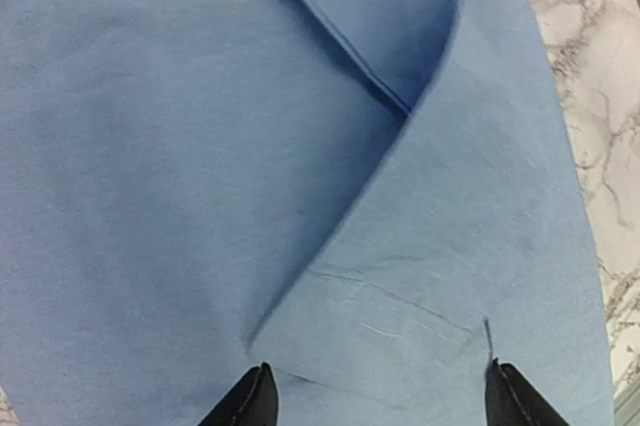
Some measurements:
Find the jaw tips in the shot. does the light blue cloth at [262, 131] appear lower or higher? higher
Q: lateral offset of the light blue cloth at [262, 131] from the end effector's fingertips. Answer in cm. 5.4 cm left
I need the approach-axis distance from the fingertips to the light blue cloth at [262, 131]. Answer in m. 0.120 m
